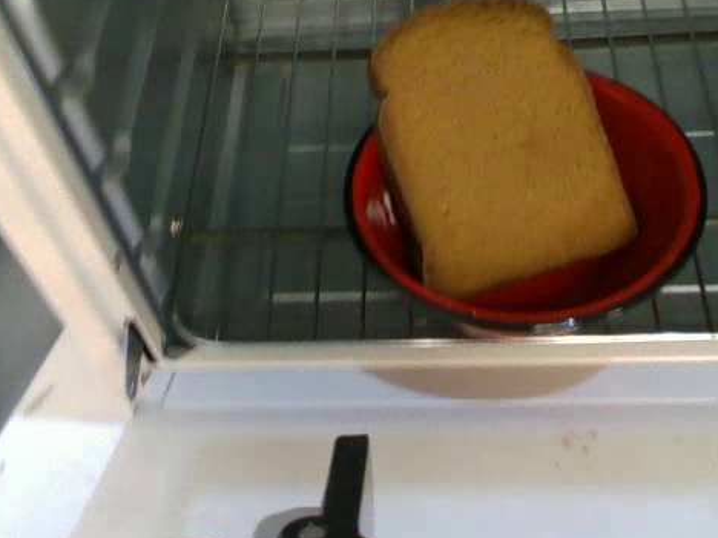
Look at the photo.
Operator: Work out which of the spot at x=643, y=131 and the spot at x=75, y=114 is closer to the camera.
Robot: the spot at x=75, y=114
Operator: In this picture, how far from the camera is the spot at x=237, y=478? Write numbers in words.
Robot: eighteen inches
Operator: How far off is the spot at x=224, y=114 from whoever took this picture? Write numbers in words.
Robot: twenty-two inches
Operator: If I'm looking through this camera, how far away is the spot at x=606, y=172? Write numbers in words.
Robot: seventeen inches
